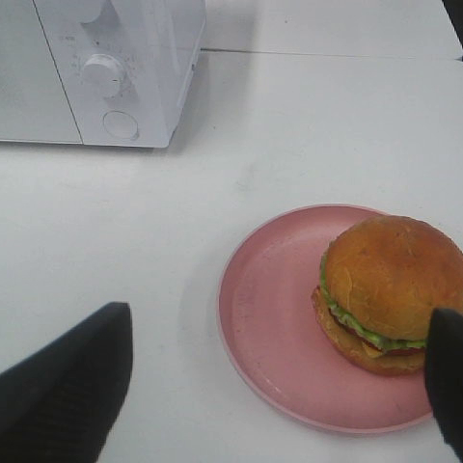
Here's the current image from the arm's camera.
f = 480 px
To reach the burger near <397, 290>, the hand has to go right.
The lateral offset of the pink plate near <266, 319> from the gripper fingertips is 1.0 cm to the left.
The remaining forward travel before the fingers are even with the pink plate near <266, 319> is 23.4 cm.
